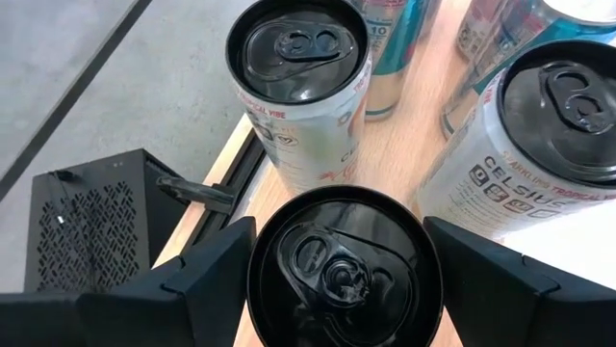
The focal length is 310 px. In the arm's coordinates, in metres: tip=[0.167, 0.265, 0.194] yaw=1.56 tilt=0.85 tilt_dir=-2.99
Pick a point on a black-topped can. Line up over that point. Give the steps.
Black-topped can: pixel (346, 265)
Spot straight below the gripper: (339, 231)
Gap right in the image: about 0.002 m
Gap up in the image: about -0.016 m
Image right, in the arm's axes = (cos(yaw), sin(yaw)) = (cos(1.56), sin(1.56)) = (0.011, 1.000)
Image up, in the arm's axes = (-sin(yaw), cos(yaw)) = (-1.000, 0.011)
Move = gap right * image right + gap up * image up = 0.002 * (0.011, 1.000) + (-0.016) * (-1.000, 0.011) = (0.016, 0.002) m
New position = tip + move = (0.167, 0.265) + (0.016, 0.002) = (0.183, 0.267) m
Length of the move = sqrt(0.016^2 + 0.002^2) = 0.016 m
Lined up before the move (within 0.02 m)? 0.016 < 0.02, so yes
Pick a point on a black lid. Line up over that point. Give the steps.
Black lid: pixel (300, 81)
Spot straight below the gripper: (339, 231)
Gap right in the image: about -0.011 m
Gap up in the image: about 0.050 m
Image right, in the arm's axes = (cos(yaw), sin(yaw)) = (cos(1.56), sin(1.56)) = (0.011, 1.000)
Image up, in the arm's axes = (-sin(yaw), cos(yaw)) = (-1.000, 0.011)
Move = gap right * image right + gap up * image up = -0.011 * (0.011, 1.000) + 0.050 * (-1.000, 0.011) = (-0.050, -0.010) m
New position = tip + move = (0.167, 0.265) + (-0.050, -0.010) = (0.117, 0.255) m
Length of the move = sqrt((-0.050)^2 + (-0.010)^2) = 0.051 m
Lined up before the move (within 0.02 m)? 0.051 >= 0.02, so no
